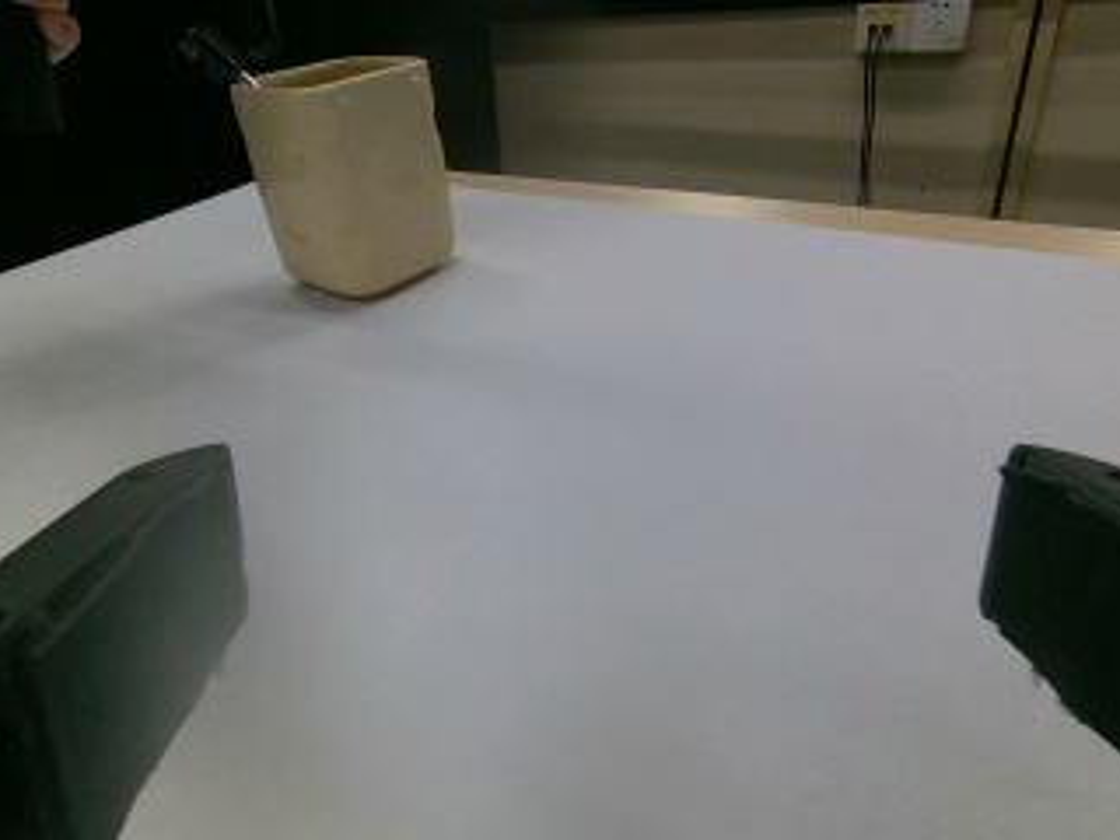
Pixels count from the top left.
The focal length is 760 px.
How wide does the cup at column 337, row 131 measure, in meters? Around 0.096 meters, I'd say.
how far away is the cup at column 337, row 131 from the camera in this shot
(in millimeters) Roughly 358 millimeters from the viewpoint.
